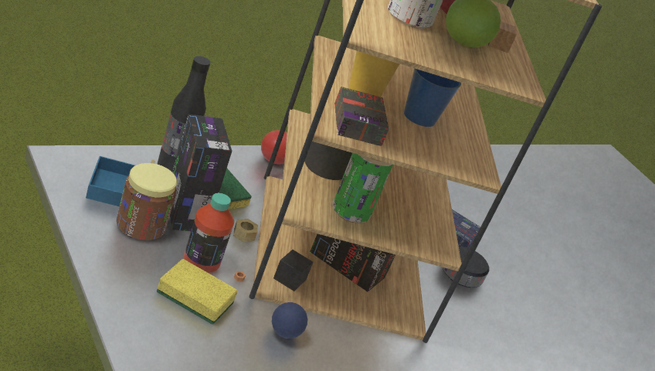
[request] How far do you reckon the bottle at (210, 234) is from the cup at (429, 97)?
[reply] 0.41 meters.
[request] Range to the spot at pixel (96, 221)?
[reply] 1.54 meters.
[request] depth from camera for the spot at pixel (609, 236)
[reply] 2.06 meters.
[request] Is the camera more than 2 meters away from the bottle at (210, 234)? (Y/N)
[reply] N.
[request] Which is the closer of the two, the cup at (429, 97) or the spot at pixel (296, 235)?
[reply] The cup at (429, 97).
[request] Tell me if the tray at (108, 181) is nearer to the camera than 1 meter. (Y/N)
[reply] N.
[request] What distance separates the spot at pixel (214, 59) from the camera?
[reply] 3.57 meters.
